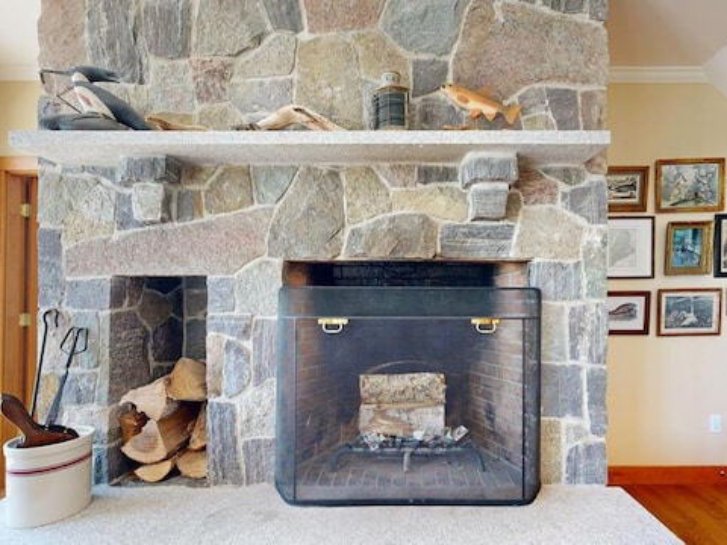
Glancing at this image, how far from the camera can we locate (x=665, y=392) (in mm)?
2632

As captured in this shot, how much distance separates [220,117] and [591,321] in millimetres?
1584

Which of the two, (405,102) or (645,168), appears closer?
(405,102)

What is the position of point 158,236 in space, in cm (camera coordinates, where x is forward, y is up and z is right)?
(181, 13, -75)

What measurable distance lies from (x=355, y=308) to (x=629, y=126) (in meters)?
2.18

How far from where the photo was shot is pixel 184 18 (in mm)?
1824

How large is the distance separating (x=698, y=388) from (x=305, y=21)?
2.90m

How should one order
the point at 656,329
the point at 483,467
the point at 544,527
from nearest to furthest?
the point at 544,527
the point at 483,467
the point at 656,329

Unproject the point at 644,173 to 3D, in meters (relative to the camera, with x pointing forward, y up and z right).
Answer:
(2.64, 0.60, 1.70)

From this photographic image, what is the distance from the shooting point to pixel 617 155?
2679mm

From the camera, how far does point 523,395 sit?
163 cm

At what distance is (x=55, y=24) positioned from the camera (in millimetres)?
1864

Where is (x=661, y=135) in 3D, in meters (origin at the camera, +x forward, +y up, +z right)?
(2.66, 0.84, 1.82)

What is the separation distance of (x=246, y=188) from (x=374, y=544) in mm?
1278

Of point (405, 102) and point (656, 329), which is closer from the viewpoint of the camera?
point (405, 102)

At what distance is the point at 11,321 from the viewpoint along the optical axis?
318 cm

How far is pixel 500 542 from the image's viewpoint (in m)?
1.38

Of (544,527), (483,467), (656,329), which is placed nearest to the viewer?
(544,527)

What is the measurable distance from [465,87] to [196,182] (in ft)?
3.49

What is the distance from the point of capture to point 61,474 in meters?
1.61

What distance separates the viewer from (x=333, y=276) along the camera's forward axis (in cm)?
197

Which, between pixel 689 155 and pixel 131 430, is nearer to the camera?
pixel 131 430

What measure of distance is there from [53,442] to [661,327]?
9.76ft
